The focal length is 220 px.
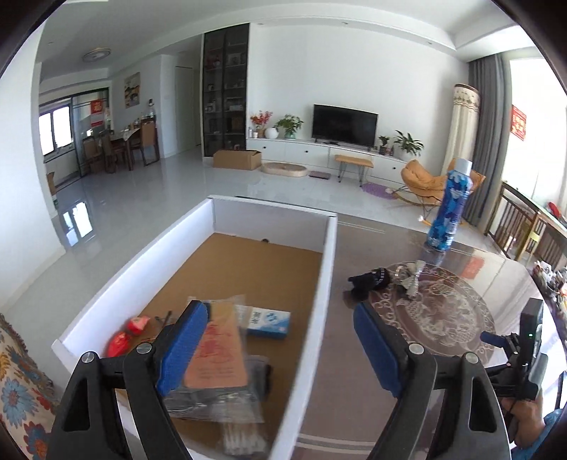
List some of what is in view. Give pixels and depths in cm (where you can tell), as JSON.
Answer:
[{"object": "patterned cloth", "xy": [21, 389]}, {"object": "small blue-and-white carton", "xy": [269, 322], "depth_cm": 30.5}, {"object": "tall blue patterned can", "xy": [450, 209], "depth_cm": 46.7}, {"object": "white-walled box", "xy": [329, 247], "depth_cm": 34.4}]

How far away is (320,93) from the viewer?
2.418 m

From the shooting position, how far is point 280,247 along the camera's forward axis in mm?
501

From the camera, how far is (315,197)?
85.45 inches

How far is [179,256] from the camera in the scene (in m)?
0.422

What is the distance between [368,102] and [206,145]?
2.595 meters

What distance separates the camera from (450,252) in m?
0.523

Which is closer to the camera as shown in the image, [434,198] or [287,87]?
[434,198]

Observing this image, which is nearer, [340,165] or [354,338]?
[354,338]

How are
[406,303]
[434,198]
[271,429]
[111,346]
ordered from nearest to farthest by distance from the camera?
[271,429] < [111,346] < [406,303] < [434,198]

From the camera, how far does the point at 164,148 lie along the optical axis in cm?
374.7

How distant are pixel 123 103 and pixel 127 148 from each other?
5.493 ft

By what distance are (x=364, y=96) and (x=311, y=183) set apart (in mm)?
1493

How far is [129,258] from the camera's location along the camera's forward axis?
4.279 ft

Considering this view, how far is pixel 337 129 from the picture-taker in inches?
102.20

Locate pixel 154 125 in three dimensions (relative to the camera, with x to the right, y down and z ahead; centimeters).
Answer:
(-240.4, -233.6, 328.2)

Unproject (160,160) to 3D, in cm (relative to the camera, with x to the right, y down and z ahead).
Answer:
(-234.5, -170.0, 368.5)

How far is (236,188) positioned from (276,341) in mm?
2211
